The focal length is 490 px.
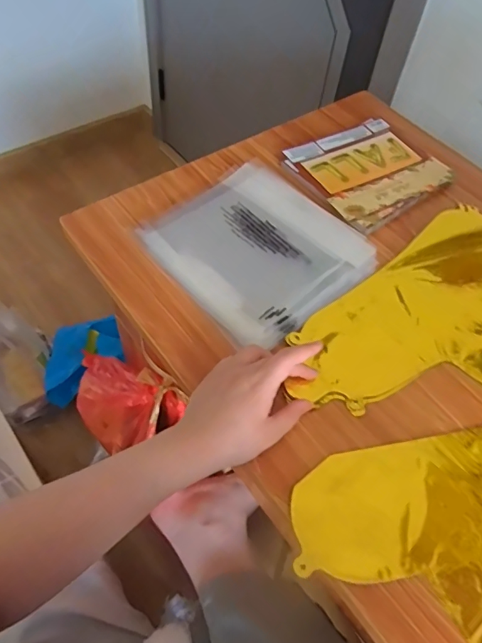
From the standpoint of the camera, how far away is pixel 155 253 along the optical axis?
1.923 feet

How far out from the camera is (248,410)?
0.441m

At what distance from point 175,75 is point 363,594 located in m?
1.632

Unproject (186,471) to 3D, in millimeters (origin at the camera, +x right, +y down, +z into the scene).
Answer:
(-48, 134, 436)

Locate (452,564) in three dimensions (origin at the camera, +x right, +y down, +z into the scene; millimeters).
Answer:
(180, 207, 418)

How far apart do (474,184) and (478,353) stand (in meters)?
0.307

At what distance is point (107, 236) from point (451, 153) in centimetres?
51.6

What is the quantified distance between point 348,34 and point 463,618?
104.7 cm

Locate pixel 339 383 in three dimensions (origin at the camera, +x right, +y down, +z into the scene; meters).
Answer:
(0.102, 0.064, 0.505)

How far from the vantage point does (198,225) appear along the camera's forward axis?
609 millimetres

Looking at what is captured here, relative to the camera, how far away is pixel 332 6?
3.316ft

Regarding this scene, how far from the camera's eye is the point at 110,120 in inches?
67.83

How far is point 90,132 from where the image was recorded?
1.732 metres

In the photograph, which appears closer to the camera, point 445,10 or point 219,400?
point 219,400

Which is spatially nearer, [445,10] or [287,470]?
[287,470]

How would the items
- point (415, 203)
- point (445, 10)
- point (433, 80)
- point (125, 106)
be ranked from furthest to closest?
point (125, 106) > point (433, 80) > point (445, 10) > point (415, 203)

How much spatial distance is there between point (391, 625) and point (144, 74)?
2029 mm

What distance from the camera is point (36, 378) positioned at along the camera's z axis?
129.2 cm

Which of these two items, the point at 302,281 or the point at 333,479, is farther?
the point at 302,281

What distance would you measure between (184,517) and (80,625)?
0.569 feet

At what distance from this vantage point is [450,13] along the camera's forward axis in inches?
33.68

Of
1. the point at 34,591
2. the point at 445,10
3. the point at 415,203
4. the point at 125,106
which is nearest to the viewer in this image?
the point at 34,591

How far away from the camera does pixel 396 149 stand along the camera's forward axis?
28.27 inches
